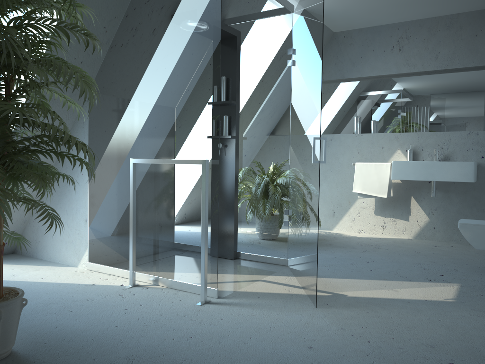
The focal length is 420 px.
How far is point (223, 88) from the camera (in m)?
3.604
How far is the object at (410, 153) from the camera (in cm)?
480.4
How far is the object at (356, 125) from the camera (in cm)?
521.8
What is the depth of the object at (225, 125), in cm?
362.9
